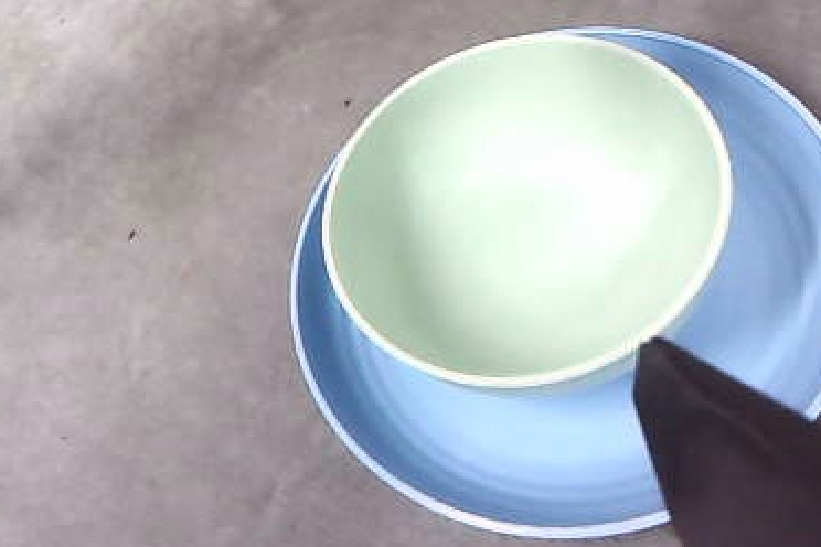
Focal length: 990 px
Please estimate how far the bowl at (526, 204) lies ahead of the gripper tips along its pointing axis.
About 10.0 inches.
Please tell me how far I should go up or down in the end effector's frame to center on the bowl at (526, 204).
Down by 3.8 inches.
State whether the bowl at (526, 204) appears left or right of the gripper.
Right.
